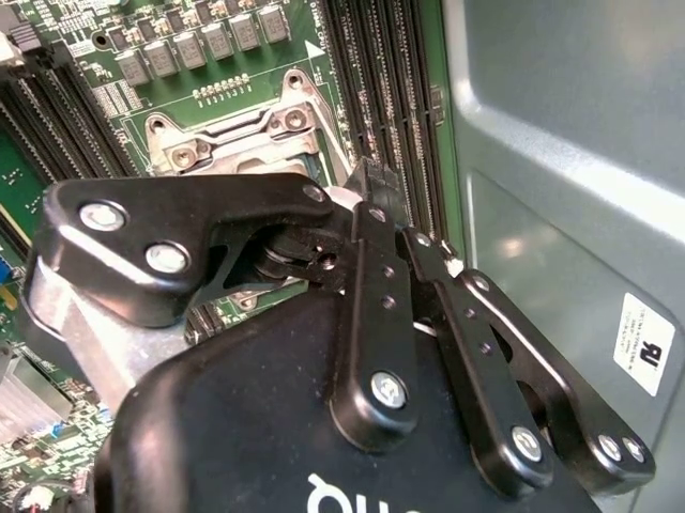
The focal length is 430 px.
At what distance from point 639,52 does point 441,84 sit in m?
0.093

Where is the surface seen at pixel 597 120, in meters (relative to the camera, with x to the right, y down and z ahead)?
(0.072, -0.038, 0.117)

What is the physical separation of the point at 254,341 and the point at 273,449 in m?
0.019

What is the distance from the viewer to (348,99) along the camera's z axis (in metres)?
0.176

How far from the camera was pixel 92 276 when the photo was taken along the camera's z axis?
2.73 inches

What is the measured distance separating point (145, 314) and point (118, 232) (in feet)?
0.048

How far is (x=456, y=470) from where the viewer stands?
0.070m

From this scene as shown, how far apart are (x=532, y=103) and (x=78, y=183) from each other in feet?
0.450

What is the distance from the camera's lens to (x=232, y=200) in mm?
97

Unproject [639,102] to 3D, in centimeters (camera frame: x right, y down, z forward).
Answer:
(7.3, -3.7, 10.2)

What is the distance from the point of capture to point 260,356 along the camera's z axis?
7.0cm

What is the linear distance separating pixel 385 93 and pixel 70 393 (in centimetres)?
22.2

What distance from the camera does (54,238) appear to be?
68 mm

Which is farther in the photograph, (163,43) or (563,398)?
(163,43)

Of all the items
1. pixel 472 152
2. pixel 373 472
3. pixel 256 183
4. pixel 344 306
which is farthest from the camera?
pixel 472 152

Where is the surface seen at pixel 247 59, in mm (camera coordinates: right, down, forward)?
(-35, -74, 160)

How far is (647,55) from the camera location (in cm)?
9.6

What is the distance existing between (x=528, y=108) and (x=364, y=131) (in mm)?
67

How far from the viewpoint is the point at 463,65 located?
0.579 feet

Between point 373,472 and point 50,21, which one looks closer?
point 373,472

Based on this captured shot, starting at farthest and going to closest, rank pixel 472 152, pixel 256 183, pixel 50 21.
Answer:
pixel 472 152 → pixel 50 21 → pixel 256 183

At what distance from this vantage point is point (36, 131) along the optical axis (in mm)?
152
